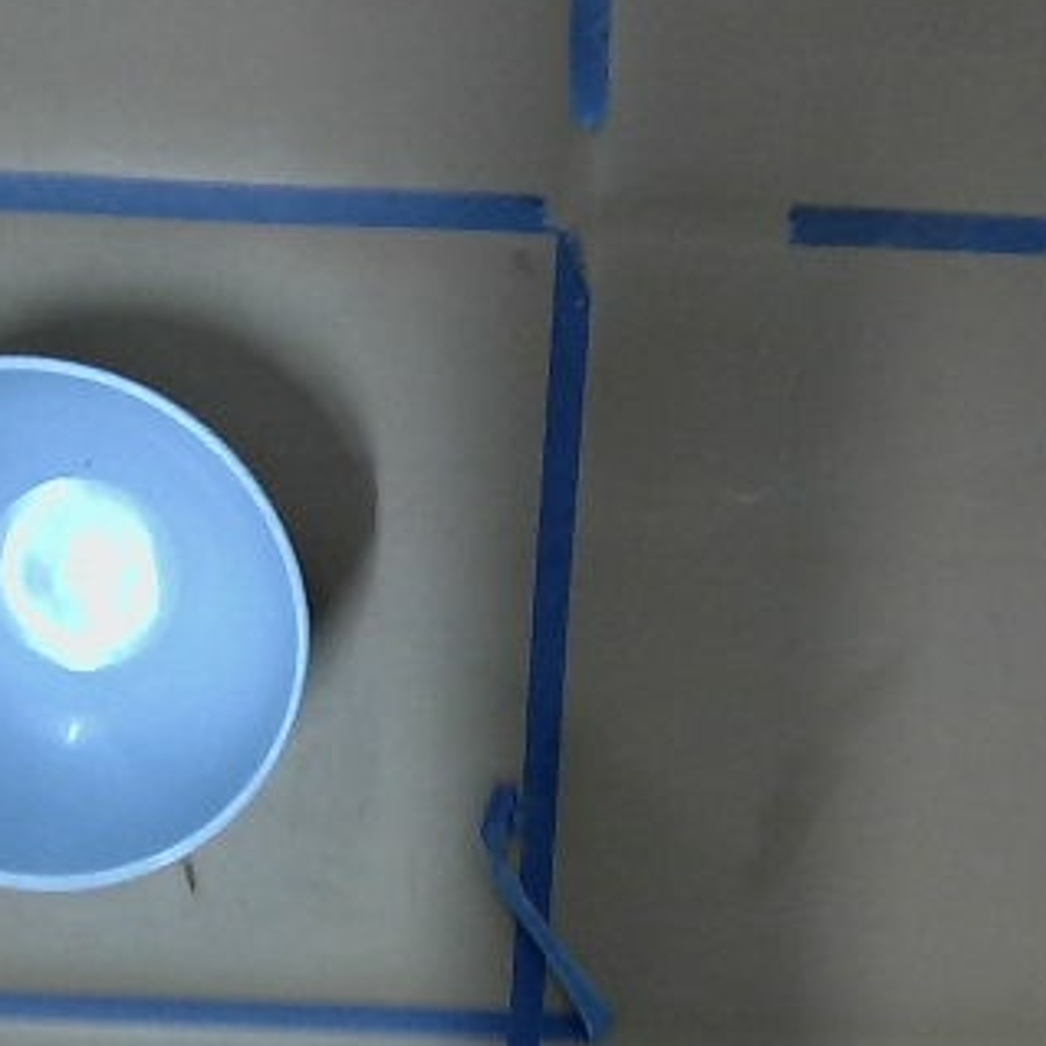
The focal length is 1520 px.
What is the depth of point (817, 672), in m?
0.43
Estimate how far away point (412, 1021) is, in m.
0.46
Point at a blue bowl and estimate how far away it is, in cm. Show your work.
Pixel: (31, 600)
Edges: (32, 360), (32, 886)
Size in the image = 886 − 360 = 526 px
Actual size ≈ 13.7 cm
Distance from the camera = focal length × actual size ÷ size in the image = 1520 × 13.7 ÷ 526 = 39.6 cm
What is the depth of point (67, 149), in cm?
39.6
